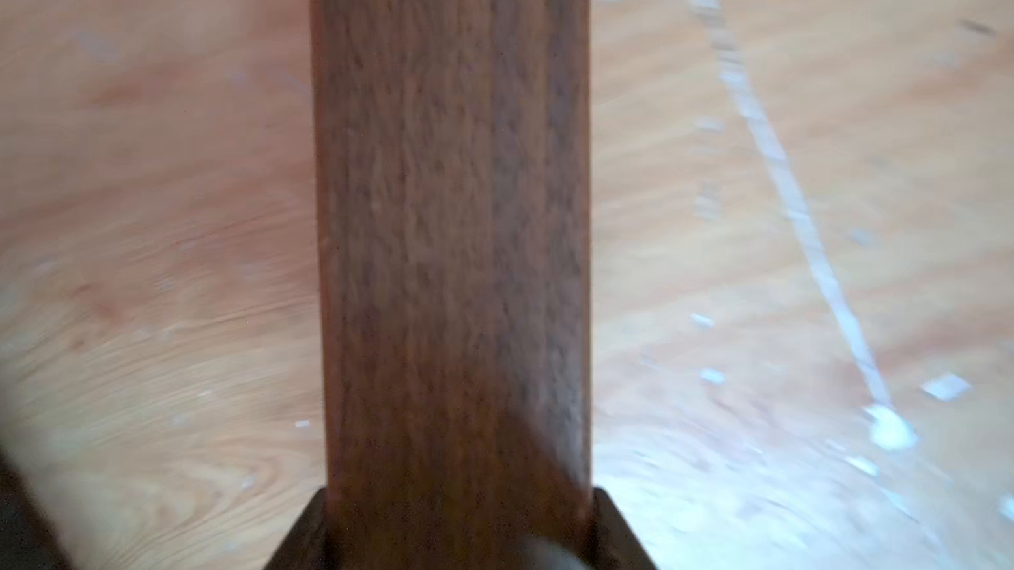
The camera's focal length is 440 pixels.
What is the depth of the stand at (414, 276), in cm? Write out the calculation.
True size ≈ 4.7 cm
Edge pixels: (320, 277), (590, 275)
Size in pixels = √((590 - 320)² + (277 - 275)²) = 270 px
Distance from the camera = focal length × true size / size in pixels = 440 × 4.7 / 270 = 7.7 cm
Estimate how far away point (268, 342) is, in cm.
17.1
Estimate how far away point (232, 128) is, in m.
0.169
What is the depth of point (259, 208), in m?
0.169
